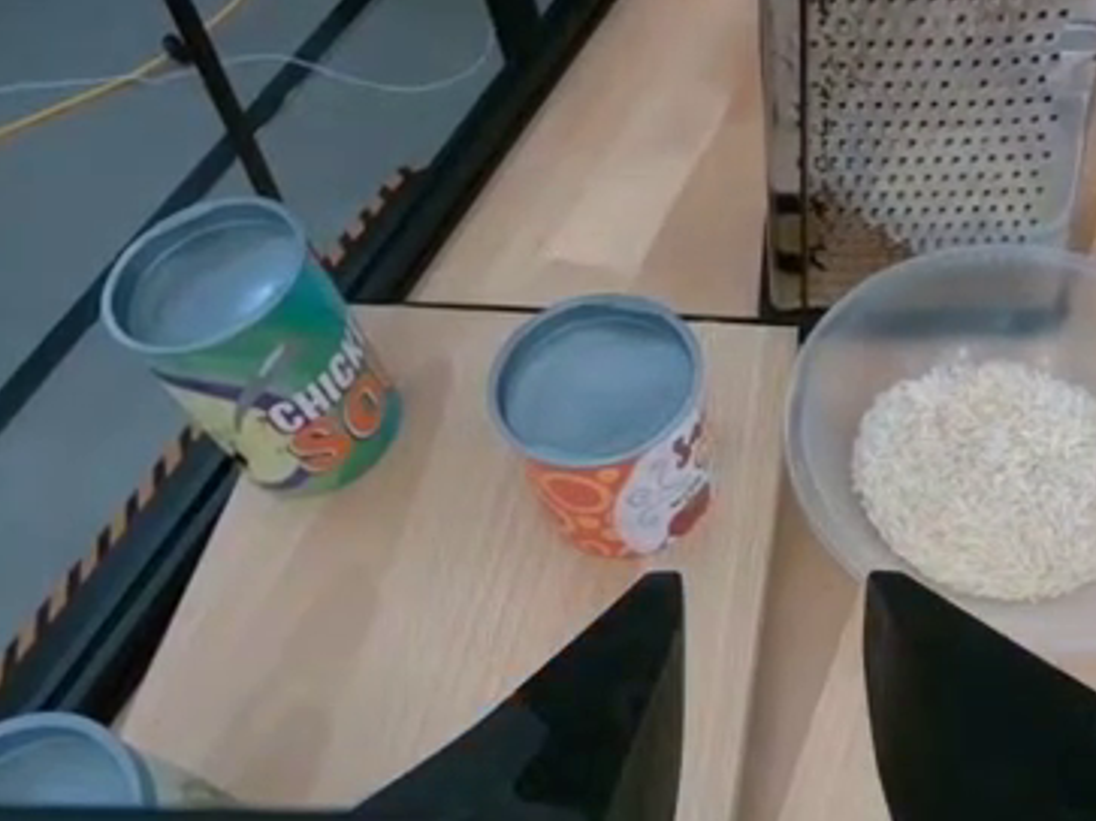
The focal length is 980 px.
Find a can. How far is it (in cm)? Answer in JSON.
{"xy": [224, 306], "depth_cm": 30.7}
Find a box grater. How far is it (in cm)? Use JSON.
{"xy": [934, 22], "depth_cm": 30.5}
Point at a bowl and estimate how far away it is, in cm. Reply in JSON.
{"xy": [1049, 309], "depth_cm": 37.7}
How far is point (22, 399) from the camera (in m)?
1.695
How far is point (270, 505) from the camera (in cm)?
35.0
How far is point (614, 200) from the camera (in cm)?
48.3
